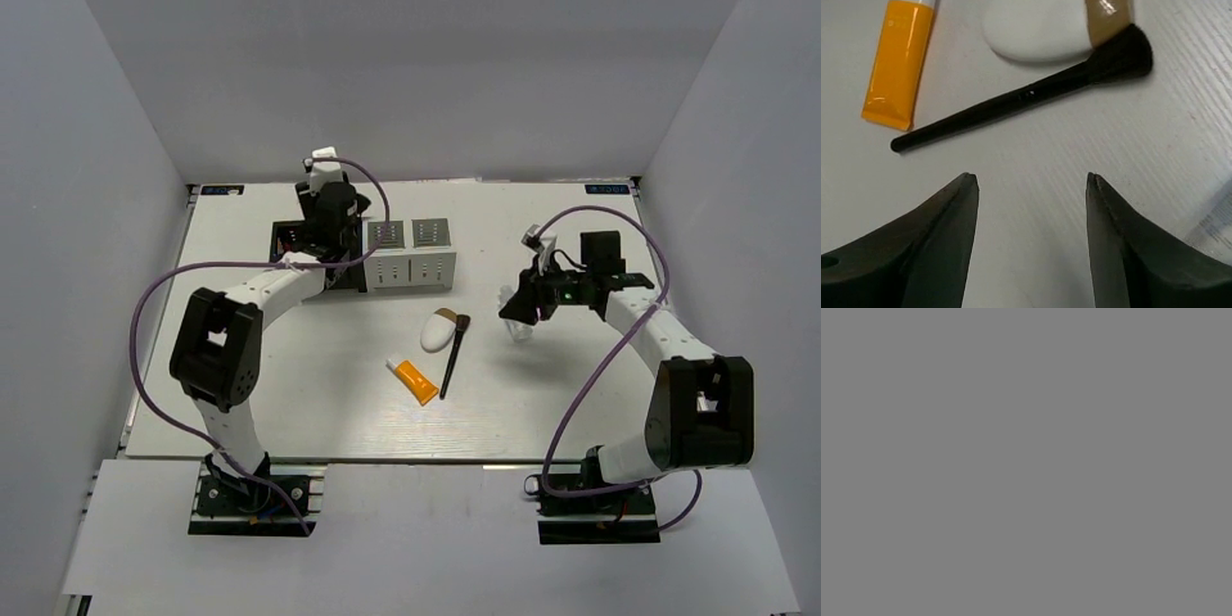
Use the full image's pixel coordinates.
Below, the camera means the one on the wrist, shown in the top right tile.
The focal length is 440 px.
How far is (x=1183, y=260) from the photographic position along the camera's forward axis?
3.11 inches

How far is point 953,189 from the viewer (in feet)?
0.43

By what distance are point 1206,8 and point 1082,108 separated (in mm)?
92

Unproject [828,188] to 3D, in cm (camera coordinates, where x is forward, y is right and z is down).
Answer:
(35.3, -15.5, 2.7)

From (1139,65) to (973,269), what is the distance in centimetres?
16.6

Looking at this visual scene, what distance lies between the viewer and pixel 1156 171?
250 mm

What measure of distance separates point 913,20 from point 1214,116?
0.21m

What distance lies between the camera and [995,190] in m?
0.29

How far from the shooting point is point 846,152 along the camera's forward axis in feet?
1.14

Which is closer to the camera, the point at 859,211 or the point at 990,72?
the point at 990,72

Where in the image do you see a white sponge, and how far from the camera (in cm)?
(1049, 28), 26.1 cm

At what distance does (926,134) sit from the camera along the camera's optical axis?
30.8 cm

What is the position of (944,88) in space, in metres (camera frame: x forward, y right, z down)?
(0.315, -0.058, -0.047)

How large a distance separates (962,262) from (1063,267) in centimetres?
15.1

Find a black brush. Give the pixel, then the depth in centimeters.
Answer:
[1027,98], 27.8 centimeters

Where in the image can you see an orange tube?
[901,45]

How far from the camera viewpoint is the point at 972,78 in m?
0.31

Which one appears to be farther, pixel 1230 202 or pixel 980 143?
pixel 980 143

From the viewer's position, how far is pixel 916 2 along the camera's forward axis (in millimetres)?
311

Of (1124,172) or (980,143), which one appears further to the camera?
(980,143)
